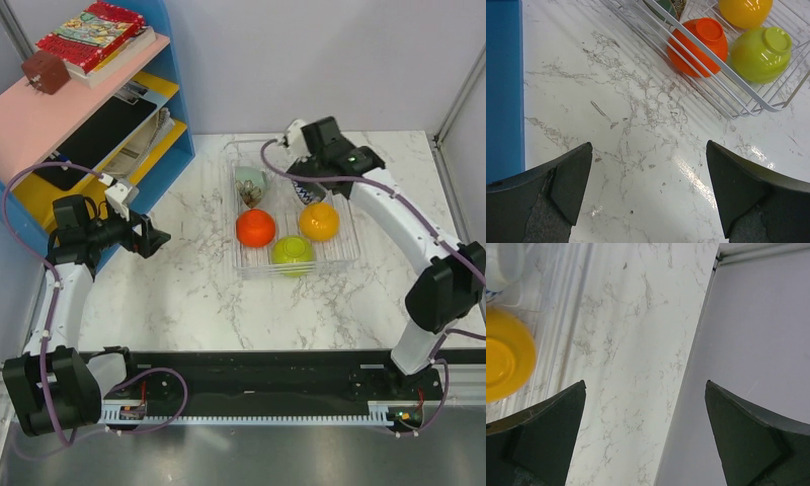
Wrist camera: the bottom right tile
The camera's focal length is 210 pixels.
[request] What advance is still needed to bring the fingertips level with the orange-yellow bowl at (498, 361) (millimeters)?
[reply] around 49 millimeters
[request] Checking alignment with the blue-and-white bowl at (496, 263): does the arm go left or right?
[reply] left
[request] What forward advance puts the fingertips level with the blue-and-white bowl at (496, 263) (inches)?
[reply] around 3.4 inches
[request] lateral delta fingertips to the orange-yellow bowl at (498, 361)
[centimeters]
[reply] left 14.2 centimeters
